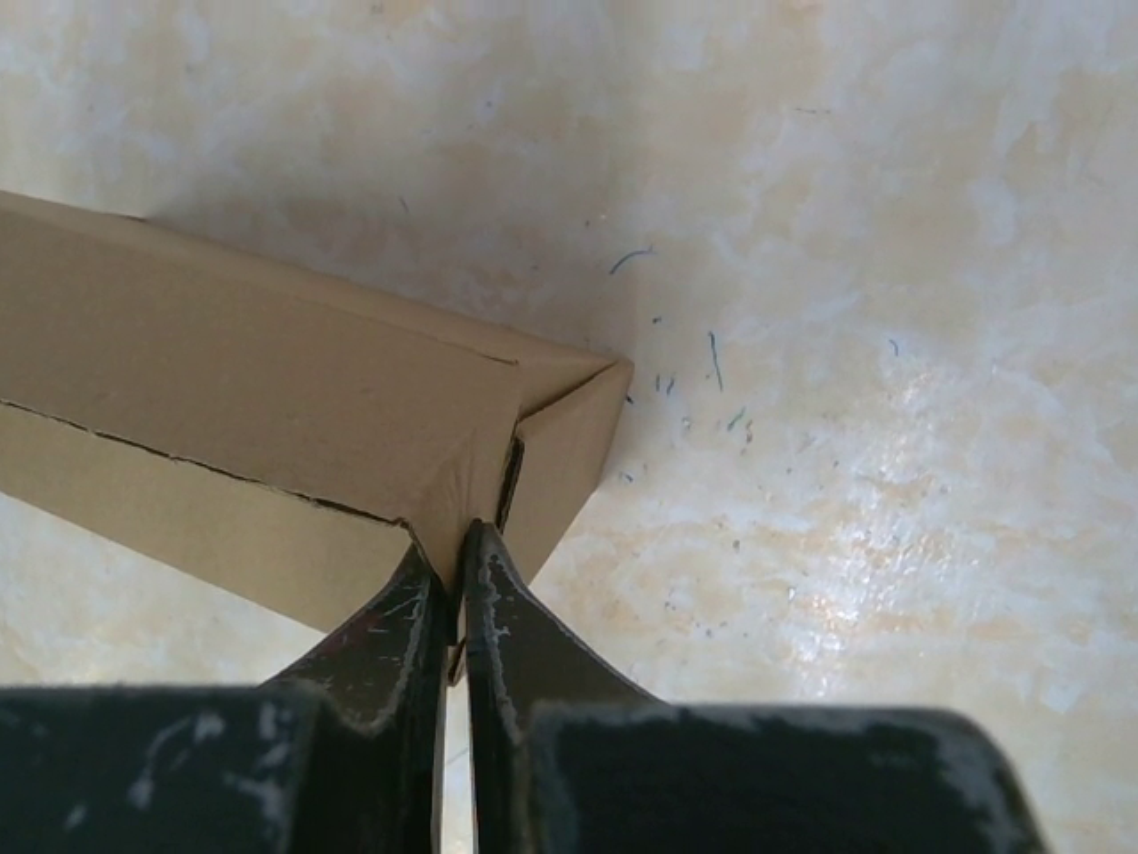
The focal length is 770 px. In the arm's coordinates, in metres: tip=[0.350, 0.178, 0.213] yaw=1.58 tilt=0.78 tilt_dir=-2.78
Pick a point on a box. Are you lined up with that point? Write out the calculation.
Box: at (272, 422)
Going straight down, the gripper lands at: (603, 423)
Error right in the image ≈ -0.026 m
Error up in the image ≈ 0.024 m
Image right, in the arm's axes = (cos(yaw), sin(yaw)) = (cos(1.58), sin(1.58)) = (-0.009, 1.000)
Image up, in the arm's axes = (-sin(yaw), cos(yaw)) = (-1.000, -0.009)
Move = error right · image right + error up · image up = -0.026 · (-0.009, 1.000) + 0.024 · (-1.000, -0.009) = (-0.024, -0.026) m
Target = tip + move = (0.350, 0.178) + (-0.024, -0.026) = (0.326, 0.152) m
Distance to move = √((-0.024)² + (-0.026)²) = 0.035 m
Lined up (within 0.02 m)? 0.035 ≥ 0.02, so no
